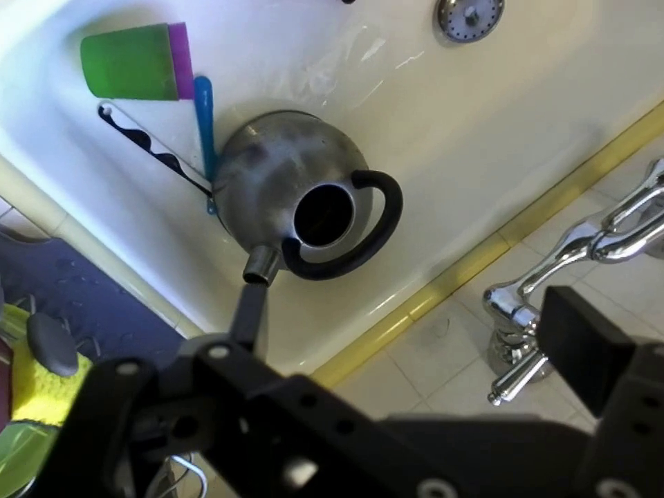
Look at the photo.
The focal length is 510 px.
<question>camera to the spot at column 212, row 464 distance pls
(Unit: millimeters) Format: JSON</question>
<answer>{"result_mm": 112}</answer>
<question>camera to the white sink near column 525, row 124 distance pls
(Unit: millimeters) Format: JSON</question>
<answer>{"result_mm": 703}</answer>
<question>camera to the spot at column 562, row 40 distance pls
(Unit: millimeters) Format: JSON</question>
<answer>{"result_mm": 738}</answer>
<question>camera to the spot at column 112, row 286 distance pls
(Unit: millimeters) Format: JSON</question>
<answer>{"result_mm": 438}</answer>
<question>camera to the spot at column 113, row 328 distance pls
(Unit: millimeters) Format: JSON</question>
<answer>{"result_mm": 454}</answer>
